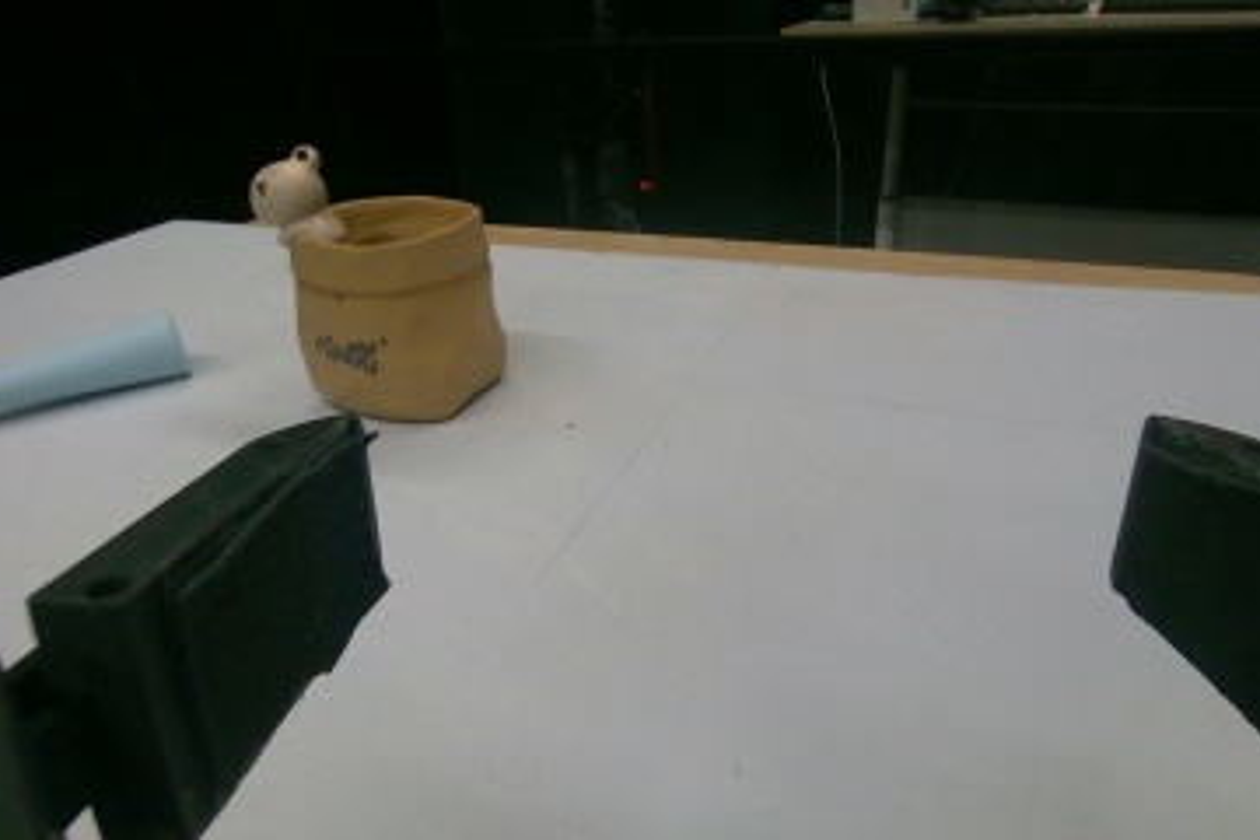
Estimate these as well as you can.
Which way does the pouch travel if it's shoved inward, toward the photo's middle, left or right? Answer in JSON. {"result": "right"}
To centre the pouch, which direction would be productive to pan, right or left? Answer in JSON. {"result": "left"}
